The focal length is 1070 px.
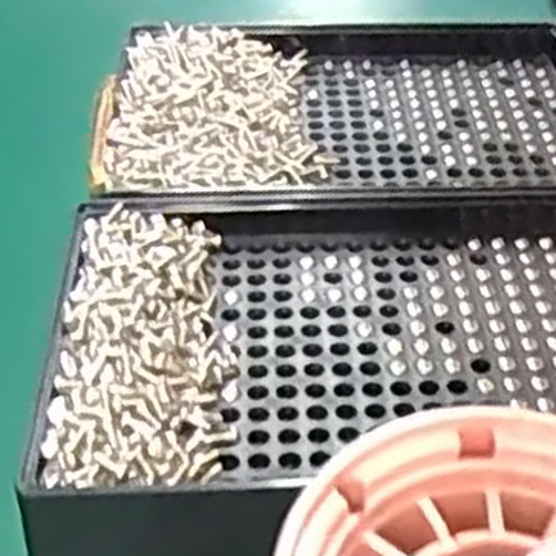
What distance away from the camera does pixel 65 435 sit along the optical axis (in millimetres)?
204

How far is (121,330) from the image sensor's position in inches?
8.80

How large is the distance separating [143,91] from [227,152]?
0.105ft

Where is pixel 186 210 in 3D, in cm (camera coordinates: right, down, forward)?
(-2.2, -1.6, 25.9)

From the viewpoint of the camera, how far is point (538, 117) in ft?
0.997

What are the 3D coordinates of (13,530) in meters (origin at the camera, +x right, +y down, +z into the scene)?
(-0.124, 0.118, 0.510)

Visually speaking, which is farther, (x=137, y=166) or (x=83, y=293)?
(x=137, y=166)

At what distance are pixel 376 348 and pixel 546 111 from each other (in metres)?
0.112

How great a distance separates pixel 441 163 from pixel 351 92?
0.044 metres

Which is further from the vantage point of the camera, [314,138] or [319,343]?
[314,138]

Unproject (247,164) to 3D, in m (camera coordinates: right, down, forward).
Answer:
(-0.008, -0.029, 0.274)

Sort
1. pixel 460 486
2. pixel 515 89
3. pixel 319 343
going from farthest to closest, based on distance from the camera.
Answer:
pixel 515 89 → pixel 319 343 → pixel 460 486

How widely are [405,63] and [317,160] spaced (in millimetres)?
61

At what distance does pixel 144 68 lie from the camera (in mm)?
296

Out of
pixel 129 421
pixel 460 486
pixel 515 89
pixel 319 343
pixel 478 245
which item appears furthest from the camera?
pixel 515 89

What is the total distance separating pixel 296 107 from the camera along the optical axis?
0.302 meters

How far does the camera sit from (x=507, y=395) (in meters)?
0.223

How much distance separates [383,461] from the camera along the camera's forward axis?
156mm

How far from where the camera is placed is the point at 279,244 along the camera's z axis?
261mm

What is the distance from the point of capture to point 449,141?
293 mm

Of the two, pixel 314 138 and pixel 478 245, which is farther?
pixel 314 138

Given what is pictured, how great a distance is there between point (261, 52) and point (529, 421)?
0.189m

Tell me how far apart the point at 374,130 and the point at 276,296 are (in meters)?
0.075
